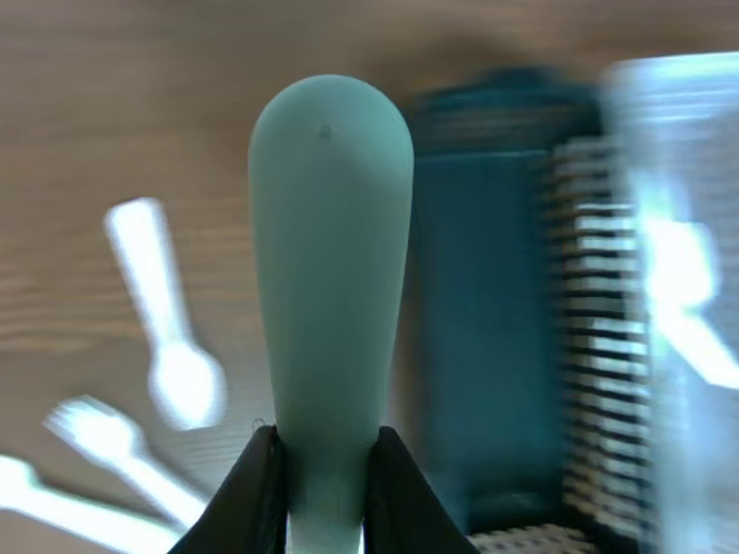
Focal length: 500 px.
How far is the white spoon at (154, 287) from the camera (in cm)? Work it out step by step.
Physical size ≈ 16.4 cm
Edges: (126, 202), (201, 427)
Size in pixels = √((201 - 126)² + (427 - 202)²) = 237 px
Depth = focal length · physical size / size in pixels = 500 · 16.4 / 237 = 34.6 cm
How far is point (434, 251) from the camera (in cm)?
35.6
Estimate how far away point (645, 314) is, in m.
0.295
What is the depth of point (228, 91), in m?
0.354
